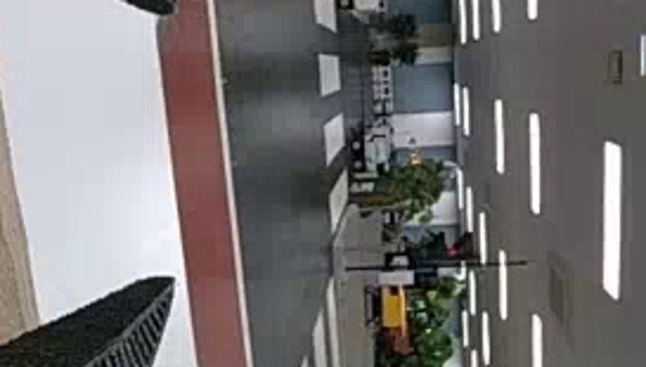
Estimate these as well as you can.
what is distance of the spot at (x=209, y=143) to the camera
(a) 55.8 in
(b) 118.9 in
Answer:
(b) 118.9 in
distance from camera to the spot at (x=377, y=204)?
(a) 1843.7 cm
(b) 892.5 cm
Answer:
(b) 892.5 cm
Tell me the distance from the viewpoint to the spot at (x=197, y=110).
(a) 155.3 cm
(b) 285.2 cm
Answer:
(b) 285.2 cm
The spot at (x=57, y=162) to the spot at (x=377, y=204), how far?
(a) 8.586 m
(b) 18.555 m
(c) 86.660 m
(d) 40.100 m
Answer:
(a) 8.586 m
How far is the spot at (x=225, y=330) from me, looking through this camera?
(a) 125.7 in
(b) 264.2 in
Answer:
(a) 125.7 in
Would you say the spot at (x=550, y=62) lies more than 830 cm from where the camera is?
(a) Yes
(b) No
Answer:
(b) No
